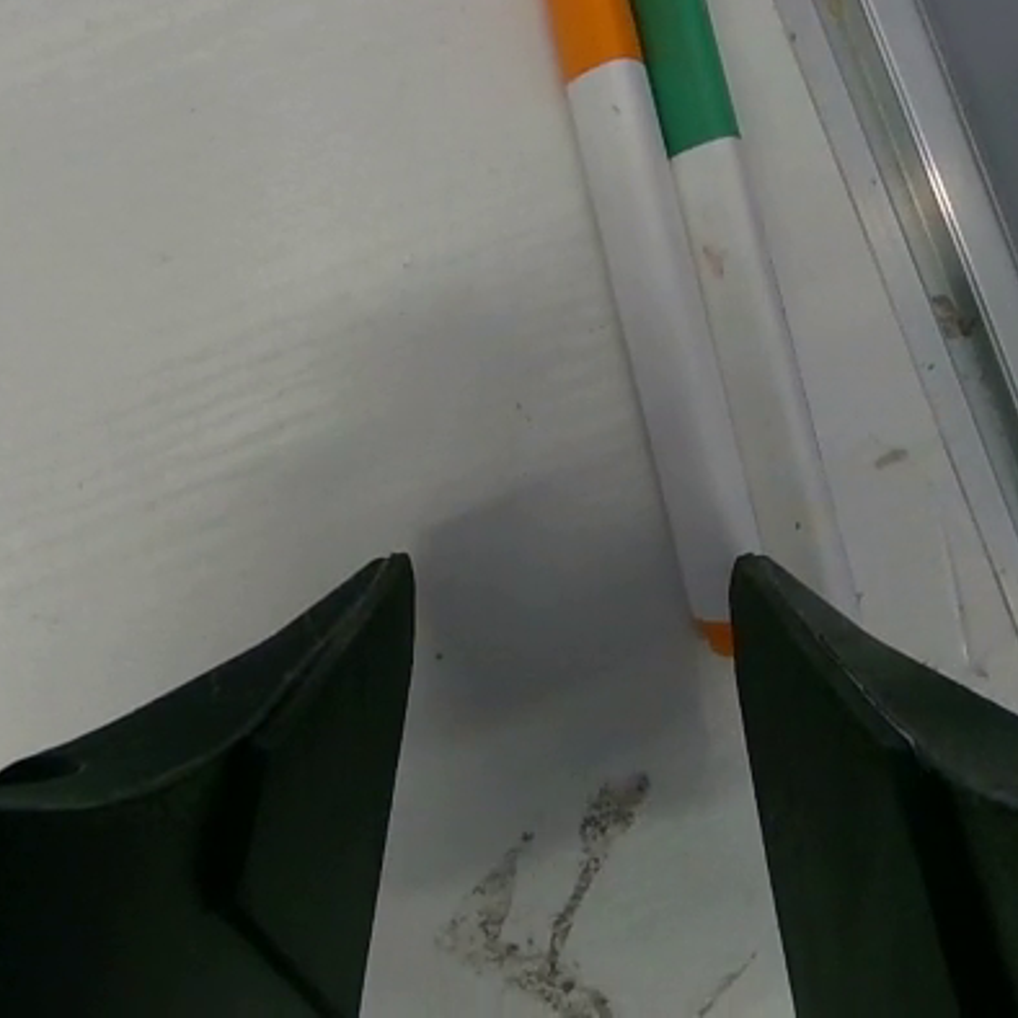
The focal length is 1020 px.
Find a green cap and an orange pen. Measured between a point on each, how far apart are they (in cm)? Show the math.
Green cap: pixel (680, 50), depth ≈ 15.6 cm
Orange pen: pixel (647, 324), depth ≈ 16.1 cm
Difference across the image ≈ 4.2 cm
Depth difference = 16.1 - 15.6 = 0.5 cm
Total distance = √(difference across the image² + depth difference²) = √(4.2² + 0.5²) = 4.2 cm
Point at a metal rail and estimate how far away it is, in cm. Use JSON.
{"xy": [946, 298], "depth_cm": 19.8}
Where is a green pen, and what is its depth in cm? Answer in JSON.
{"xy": [771, 386], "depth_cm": 16.2}
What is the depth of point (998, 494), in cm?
19.1
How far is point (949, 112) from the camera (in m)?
0.19
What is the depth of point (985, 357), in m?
0.20
